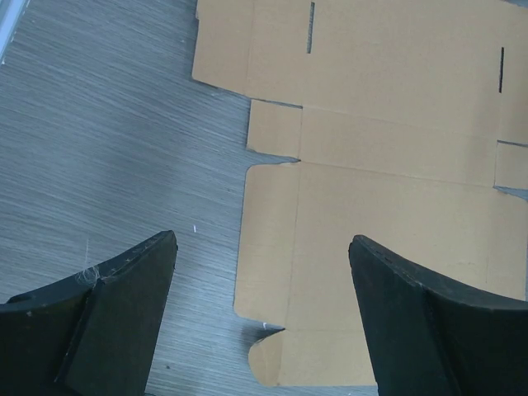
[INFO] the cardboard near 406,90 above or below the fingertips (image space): above
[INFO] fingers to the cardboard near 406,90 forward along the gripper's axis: 25.9 cm
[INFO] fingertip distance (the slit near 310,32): 29.6 cm
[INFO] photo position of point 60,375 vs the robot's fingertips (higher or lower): lower
